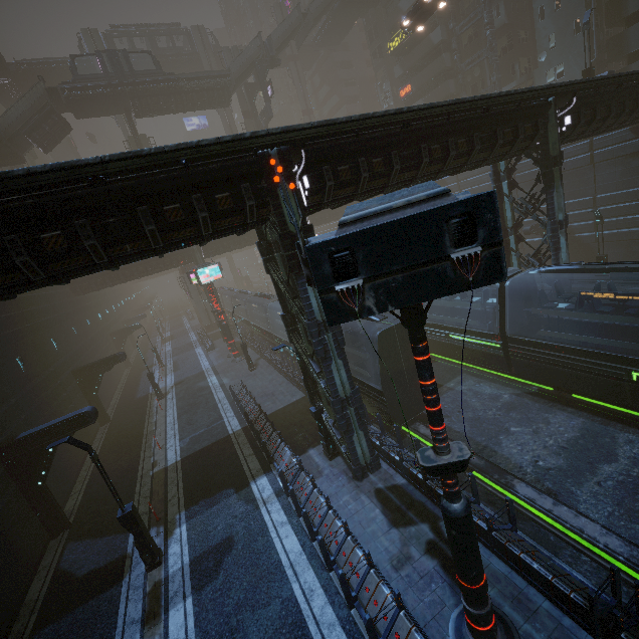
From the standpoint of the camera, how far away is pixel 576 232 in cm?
2669

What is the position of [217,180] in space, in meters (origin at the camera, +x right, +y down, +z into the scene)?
(-2.70, -3.68, 8.51)

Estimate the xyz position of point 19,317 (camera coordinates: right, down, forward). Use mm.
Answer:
(-18392, -83, 19721)

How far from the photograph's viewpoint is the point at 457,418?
15919 mm

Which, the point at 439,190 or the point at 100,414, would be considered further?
the point at 100,414

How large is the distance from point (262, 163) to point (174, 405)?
21.9 metres

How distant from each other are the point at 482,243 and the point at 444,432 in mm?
3273

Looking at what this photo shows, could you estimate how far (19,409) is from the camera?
16093mm

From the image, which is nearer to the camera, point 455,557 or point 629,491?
point 455,557

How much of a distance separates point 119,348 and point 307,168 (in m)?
40.5

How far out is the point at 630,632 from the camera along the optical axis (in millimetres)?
5918

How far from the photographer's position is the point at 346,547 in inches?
372

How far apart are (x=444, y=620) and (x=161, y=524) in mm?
11121

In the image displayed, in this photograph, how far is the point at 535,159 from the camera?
1540 cm

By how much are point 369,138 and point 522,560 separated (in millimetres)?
12254

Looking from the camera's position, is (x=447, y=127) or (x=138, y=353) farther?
(x=138, y=353)

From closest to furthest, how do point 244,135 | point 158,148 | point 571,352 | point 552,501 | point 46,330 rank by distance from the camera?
1. point 158,148
2. point 244,135
3. point 552,501
4. point 571,352
5. point 46,330

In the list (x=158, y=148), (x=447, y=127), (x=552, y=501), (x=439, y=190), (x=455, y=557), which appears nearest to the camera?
(x=439, y=190)

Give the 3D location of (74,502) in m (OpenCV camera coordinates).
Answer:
(-12.59, 9.44, 16.54)

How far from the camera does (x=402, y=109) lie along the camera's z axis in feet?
31.4

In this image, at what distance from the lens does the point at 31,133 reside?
3298 cm

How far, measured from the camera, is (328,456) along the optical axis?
1400cm

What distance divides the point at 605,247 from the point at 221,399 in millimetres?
32081
